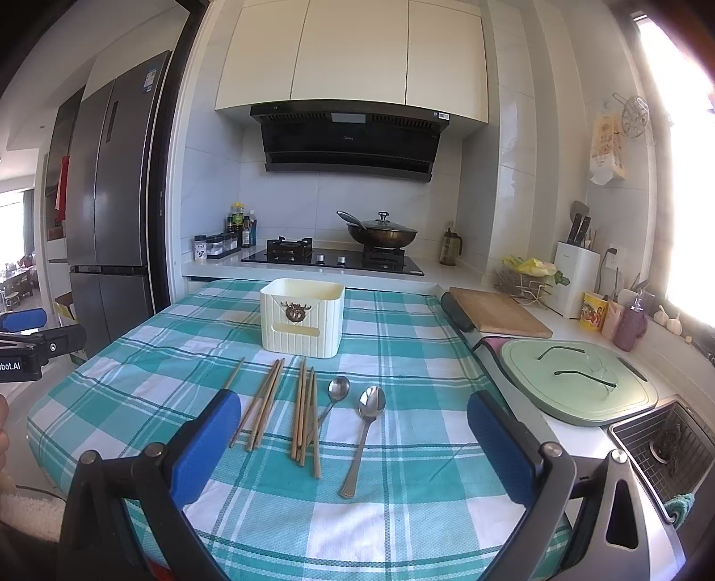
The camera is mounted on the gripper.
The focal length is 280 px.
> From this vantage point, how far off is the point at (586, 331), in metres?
0.627 metres.
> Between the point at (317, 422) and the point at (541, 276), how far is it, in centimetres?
86.2 centimetres.
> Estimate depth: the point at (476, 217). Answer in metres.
1.111 metres.
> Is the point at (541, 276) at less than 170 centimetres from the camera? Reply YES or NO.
YES.
